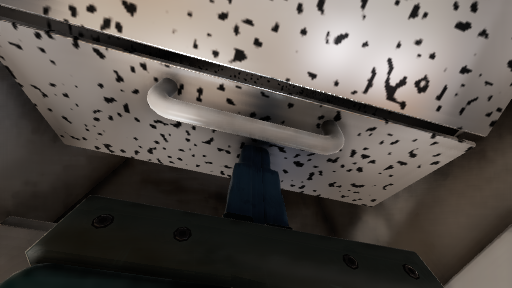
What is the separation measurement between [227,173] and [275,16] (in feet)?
0.42

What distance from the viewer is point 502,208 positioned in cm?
13.6

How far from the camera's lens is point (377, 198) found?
18.9cm

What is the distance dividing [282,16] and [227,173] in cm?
12.8

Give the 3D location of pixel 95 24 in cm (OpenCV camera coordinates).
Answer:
(-7.8, -5.8, 9.6)

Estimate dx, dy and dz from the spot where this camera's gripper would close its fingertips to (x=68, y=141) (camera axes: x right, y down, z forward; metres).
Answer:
(-0.155, -0.012, 0.014)

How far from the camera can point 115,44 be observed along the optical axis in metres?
0.21

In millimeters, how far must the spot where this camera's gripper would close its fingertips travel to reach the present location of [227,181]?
228

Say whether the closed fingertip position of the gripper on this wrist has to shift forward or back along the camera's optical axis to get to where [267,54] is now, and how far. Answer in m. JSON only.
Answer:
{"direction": "back", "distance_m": 0.049}

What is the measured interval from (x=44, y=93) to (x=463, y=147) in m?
0.28

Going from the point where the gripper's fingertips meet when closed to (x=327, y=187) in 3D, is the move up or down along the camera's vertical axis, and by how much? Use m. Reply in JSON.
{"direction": "down", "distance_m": 0.030}

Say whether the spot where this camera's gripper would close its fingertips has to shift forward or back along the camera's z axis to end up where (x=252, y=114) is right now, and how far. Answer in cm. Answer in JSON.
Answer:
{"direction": "back", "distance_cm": 2.7}

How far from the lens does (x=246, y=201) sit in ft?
0.30

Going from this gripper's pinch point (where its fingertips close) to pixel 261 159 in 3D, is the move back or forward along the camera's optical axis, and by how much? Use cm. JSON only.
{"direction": "back", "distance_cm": 2.2}

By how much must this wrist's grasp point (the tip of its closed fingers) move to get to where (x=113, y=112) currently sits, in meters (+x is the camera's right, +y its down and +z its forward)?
(-0.096, -0.032, -0.017)

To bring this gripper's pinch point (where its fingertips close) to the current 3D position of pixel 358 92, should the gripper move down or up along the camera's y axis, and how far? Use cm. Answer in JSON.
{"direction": "up", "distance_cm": 3.9}

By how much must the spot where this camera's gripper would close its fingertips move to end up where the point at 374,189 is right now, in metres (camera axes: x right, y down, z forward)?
(0.109, 0.031, 0.025)

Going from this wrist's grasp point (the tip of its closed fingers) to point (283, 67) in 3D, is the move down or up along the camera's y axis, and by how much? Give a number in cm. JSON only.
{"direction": "up", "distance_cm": 5.1}

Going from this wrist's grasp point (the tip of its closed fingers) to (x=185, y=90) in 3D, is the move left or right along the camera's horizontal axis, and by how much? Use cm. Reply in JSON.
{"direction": "left", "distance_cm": 3.9}

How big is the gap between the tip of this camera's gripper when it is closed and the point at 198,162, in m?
0.05
